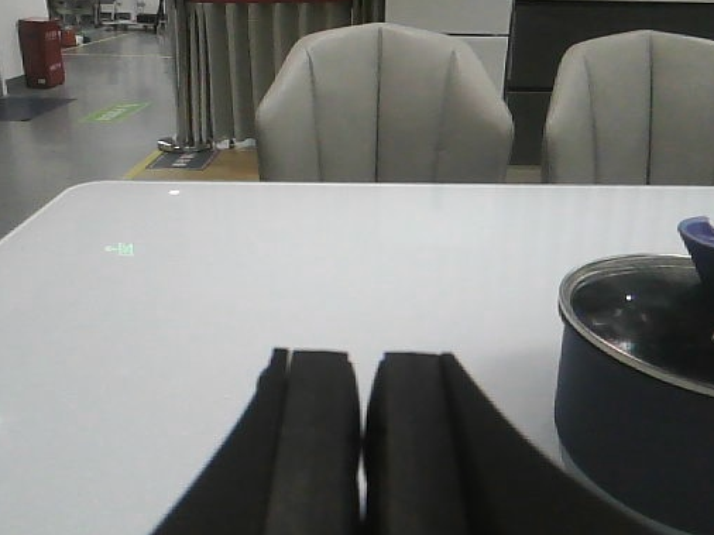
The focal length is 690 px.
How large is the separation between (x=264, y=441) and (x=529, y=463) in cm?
3.2

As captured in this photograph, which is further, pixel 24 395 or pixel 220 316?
pixel 220 316

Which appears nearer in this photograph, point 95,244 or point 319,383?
point 319,383

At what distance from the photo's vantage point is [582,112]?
125.6 centimetres

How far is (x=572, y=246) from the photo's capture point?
719 mm

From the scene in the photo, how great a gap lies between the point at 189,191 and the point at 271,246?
214mm

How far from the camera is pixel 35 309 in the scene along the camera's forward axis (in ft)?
1.879

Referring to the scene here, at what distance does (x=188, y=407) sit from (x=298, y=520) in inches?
15.51

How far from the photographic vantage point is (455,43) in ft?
4.386

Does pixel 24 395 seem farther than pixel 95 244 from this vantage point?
No

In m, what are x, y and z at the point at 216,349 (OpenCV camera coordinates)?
(-0.104, 0.060, 0.519)

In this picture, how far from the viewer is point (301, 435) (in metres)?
0.090

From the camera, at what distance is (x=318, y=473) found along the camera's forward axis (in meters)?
0.084

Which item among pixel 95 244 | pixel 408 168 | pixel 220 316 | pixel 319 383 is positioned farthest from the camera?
pixel 408 168

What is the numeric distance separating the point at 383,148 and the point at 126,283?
827 mm

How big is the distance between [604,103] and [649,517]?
1081mm

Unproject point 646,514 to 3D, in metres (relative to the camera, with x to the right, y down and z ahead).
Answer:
(0.148, 0.125, 0.358)

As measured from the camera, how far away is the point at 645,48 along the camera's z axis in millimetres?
1327

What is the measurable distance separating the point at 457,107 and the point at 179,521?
1278 millimetres

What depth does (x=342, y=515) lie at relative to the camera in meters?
0.078

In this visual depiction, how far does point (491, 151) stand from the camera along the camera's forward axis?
4.135 ft

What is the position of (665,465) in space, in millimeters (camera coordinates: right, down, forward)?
(149, 95, 339)

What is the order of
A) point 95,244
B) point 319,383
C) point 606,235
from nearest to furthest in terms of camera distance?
point 319,383, point 95,244, point 606,235
